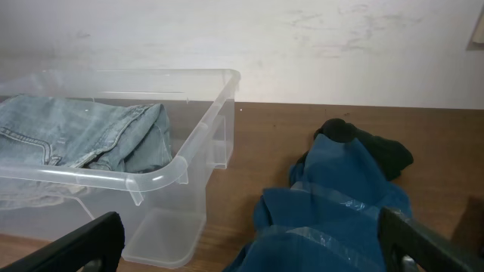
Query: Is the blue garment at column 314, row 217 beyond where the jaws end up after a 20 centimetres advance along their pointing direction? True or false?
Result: False
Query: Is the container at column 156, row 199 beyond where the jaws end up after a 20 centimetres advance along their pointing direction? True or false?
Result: False
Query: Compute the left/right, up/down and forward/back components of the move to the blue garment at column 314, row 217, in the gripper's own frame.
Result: Right by 6.8 centimetres, down by 9.0 centimetres, forward by 10.0 centimetres
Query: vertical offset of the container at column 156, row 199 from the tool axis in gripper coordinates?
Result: Down by 6.1 centimetres
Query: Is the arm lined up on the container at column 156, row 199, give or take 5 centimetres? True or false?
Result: False
